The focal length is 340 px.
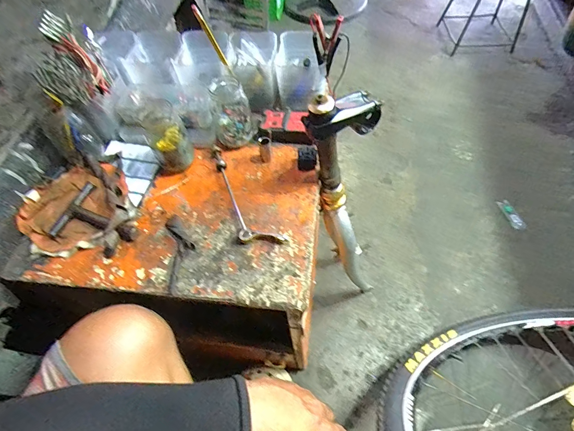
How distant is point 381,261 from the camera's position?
96.5 cm

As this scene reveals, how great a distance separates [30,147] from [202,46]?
33.5 cm

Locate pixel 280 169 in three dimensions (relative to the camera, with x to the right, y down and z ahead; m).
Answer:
(-0.011, -0.075, 0.558)

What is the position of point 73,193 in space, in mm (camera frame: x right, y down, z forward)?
(-343, -36, 548)

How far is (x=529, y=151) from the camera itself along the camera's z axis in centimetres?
115.7

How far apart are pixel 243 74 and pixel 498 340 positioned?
2.630ft

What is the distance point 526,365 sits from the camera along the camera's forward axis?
2.529 feet

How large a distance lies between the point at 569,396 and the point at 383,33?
5.056 feet

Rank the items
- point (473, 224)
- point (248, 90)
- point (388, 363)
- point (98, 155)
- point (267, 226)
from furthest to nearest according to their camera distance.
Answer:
point (473, 224) > point (388, 363) > point (248, 90) > point (98, 155) > point (267, 226)

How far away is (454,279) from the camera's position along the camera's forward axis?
929 mm

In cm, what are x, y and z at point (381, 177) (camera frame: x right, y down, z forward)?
(31.5, -12.5, 113.3)

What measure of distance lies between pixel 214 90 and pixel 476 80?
1.246 meters

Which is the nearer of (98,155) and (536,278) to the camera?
(98,155)

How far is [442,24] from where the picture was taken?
157.4 cm

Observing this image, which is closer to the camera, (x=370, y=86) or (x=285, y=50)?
(x=285, y=50)

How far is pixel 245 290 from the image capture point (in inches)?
17.60

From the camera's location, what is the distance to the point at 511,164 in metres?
1.139

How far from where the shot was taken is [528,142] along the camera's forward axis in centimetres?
117.6

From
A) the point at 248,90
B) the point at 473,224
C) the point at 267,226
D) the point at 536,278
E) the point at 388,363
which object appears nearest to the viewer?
the point at 267,226

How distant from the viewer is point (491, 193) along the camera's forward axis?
3.553 feet

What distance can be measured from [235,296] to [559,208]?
1.079m

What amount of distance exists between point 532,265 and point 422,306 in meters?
0.336
